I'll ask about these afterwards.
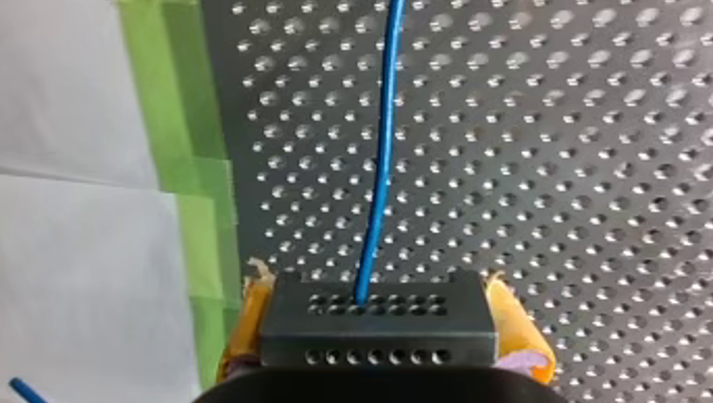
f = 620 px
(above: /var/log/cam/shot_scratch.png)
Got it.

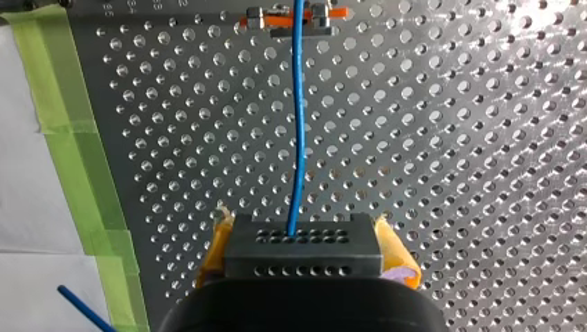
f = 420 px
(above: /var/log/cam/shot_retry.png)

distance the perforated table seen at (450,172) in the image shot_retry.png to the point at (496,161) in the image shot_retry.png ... 1.4 inches.
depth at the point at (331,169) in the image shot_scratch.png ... 14.9 inches.
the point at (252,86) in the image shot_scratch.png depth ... 14.4 inches.
